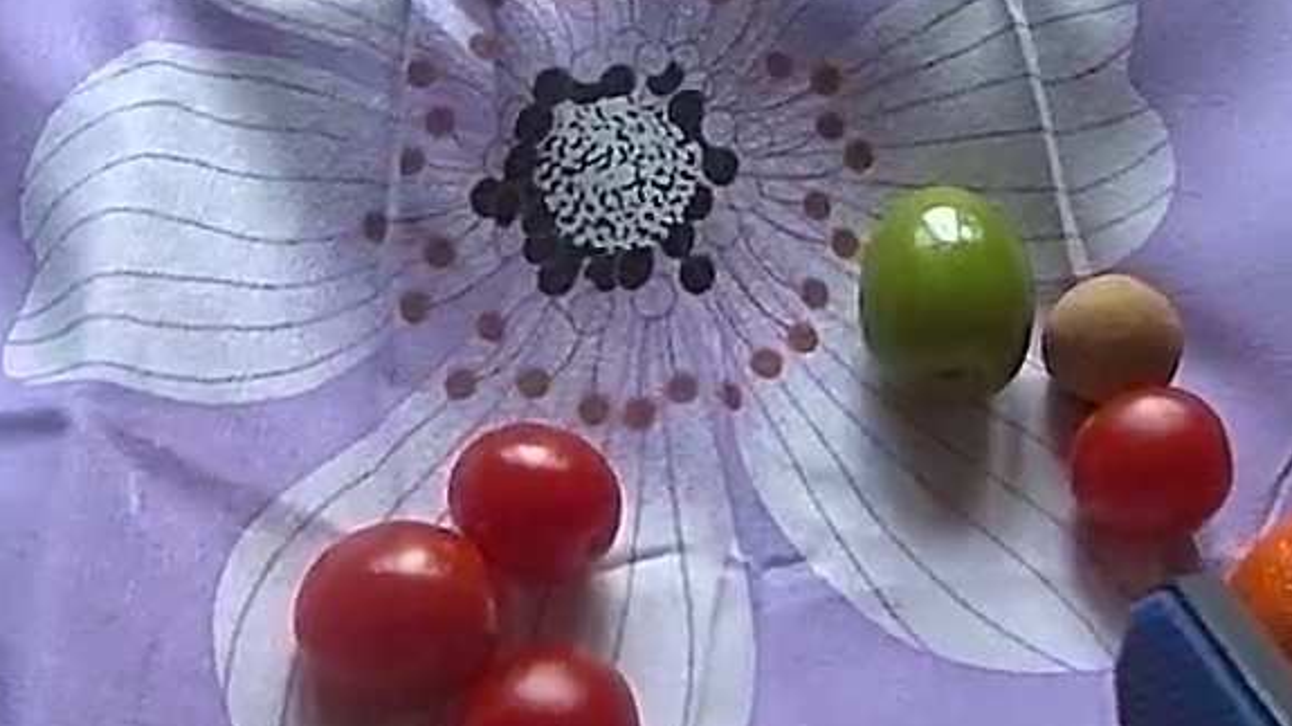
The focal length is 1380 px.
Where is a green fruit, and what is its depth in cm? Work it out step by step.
Pixel: (944, 286)
Edges: (859, 293), (1034, 293)
Size in the image = 1034 - 859 = 175 px
Physical size ~ 3.1 cm
Depth = focal length * physical size / size in the image = 1380 * 3.1 / 175 = 24.4 cm
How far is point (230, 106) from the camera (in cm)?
26.6
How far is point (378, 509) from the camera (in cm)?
22.8
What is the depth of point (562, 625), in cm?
21.8
